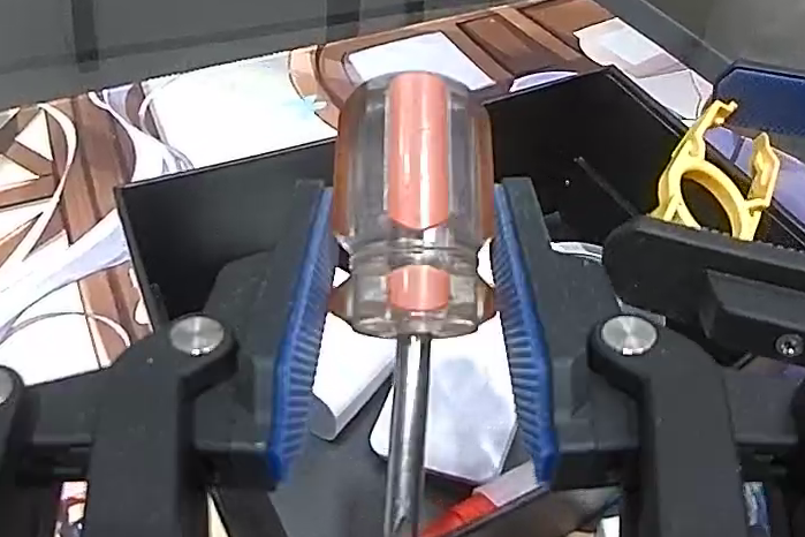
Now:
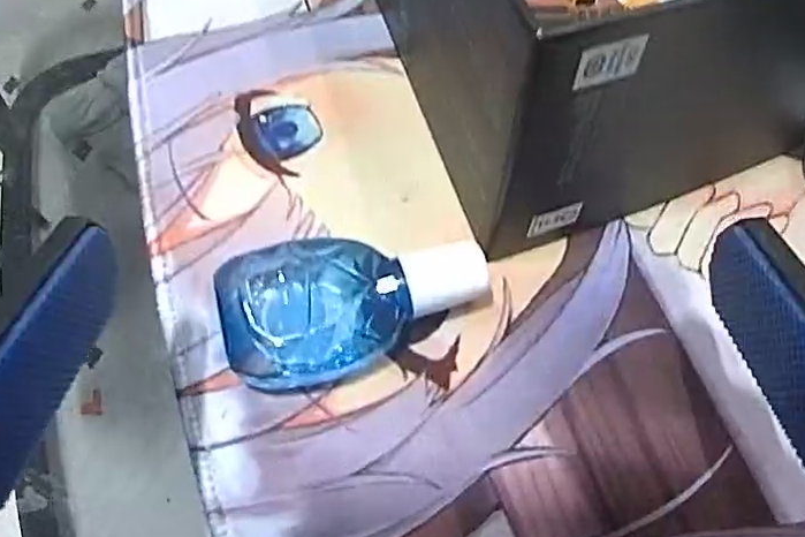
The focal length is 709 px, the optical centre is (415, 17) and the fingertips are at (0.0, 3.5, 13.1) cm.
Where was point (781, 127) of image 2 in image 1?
[570, 511]
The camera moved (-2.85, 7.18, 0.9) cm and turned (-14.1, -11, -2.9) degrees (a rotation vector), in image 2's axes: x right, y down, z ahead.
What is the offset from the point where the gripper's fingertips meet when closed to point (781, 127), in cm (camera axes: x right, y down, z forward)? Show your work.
Match in image 1: (570, 511)
Lens distortion: too large to triangulate
Estimated depth ≈ 16.0 cm
Right of the camera ≈ 9.2 cm
Down from the camera ≈ 2.8 cm
From the fingertips = (right, down, depth) - fingertips = (9.2, 2.8, 16.0) - (0.0, 3.5, 13.1) = (9.2, -0.7, 2.9) cm
Between the fingers? no
